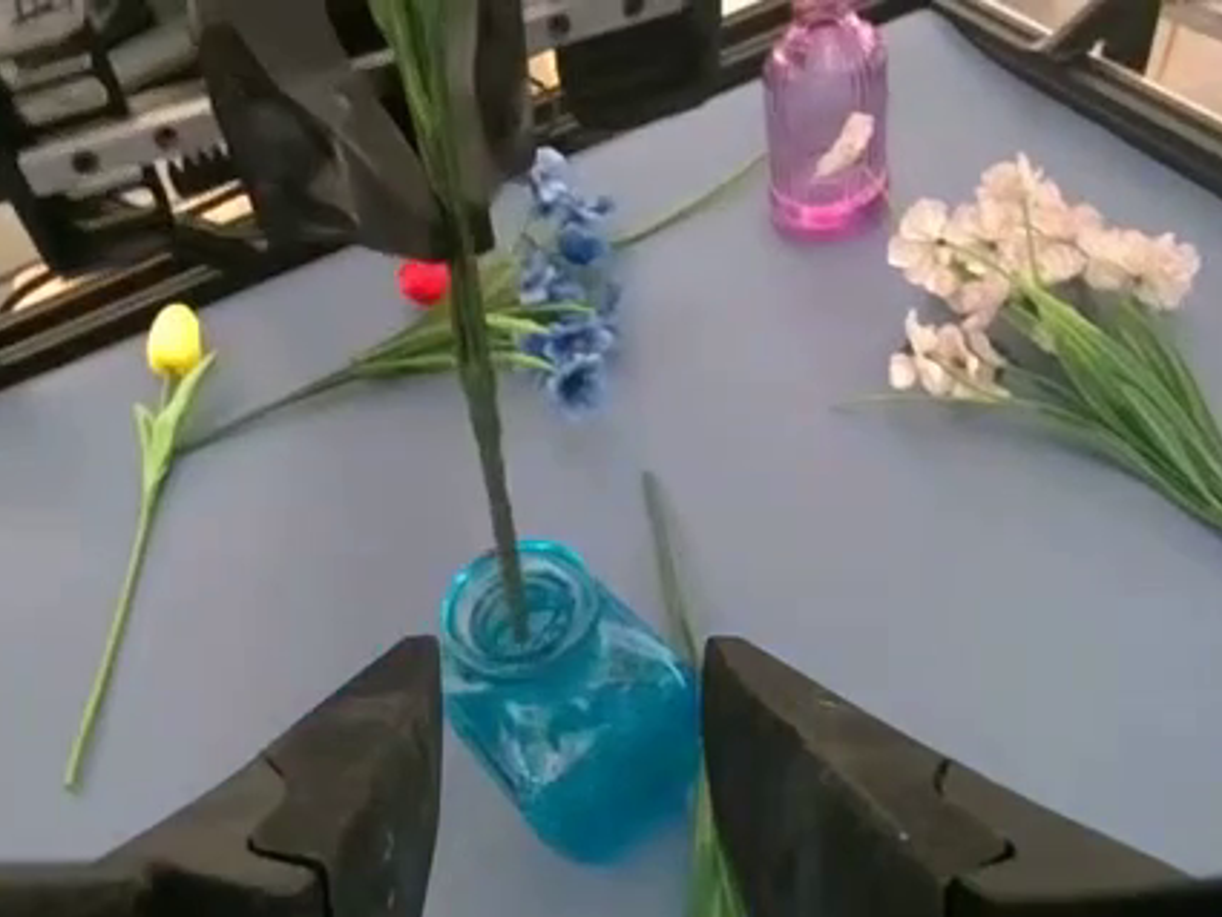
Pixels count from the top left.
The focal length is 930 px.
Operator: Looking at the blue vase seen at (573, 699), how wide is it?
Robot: Around 6.5 cm
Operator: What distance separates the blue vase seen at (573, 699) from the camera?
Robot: Around 27.0 cm
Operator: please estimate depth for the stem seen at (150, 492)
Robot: Around 54.5 cm
